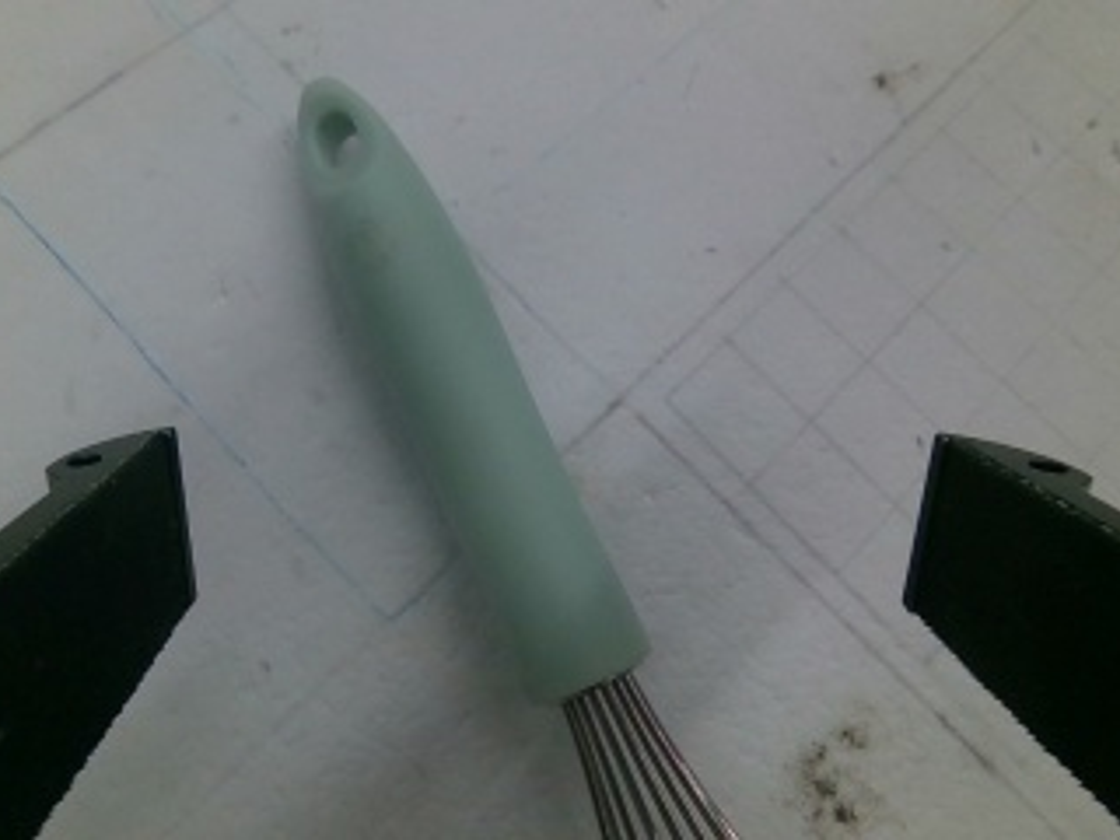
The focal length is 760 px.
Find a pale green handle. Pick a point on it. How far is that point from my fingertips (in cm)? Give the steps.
Where the fingertips would meet: pixel (537, 470), depth ≈ 11.4 cm
Pale green handle: pixel (414, 295), depth ≈ 13.8 cm
Forward = object depth - fingertip depth = 13.8 - 11.4 = 2.4 cm
Right of the fingertips ≈ -2.0 cm
Down from the fingertips ≈ -3.0 cm
Distance = √(forward² + right² + down²) = √(2.4² + (-2.0)² + (-3.0)²) = 4.3 cm
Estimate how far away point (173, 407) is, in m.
0.150
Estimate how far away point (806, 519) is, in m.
0.153
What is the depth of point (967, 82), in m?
0.184
